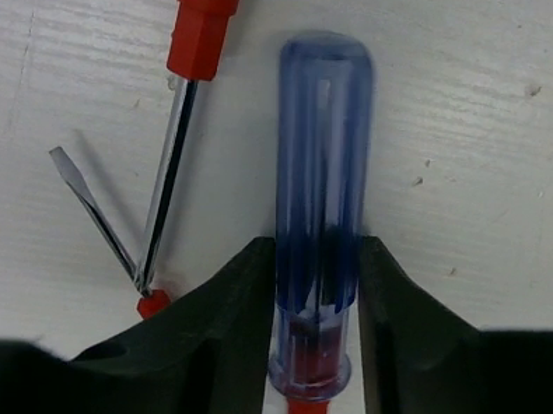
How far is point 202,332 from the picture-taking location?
85 mm

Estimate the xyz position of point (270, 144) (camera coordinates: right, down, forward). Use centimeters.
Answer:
(-0.1, -1.5, 13.5)

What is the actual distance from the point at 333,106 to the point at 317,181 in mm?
18

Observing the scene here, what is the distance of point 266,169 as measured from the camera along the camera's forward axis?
13.9 centimetres

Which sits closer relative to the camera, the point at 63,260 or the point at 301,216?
the point at 301,216

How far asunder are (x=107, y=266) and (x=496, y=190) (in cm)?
10.6

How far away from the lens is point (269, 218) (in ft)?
0.477

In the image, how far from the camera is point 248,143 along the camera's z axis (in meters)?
0.135

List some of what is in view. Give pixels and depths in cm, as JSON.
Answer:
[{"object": "blue-and-red screwdriver", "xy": [325, 125], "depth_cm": 12.2}]

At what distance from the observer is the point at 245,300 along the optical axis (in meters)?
0.104

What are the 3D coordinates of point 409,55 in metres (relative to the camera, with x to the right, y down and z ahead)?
(0.031, -0.035, 0.123)

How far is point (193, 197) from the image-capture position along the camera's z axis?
0.143 metres

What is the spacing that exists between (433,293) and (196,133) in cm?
8.1

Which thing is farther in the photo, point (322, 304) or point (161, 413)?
point (322, 304)

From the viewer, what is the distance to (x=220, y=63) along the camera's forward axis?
126 mm

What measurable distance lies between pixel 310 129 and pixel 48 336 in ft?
0.334

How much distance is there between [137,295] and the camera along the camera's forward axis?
0.520ft

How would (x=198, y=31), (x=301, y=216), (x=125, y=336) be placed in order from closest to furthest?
(x=125, y=336) → (x=198, y=31) → (x=301, y=216)
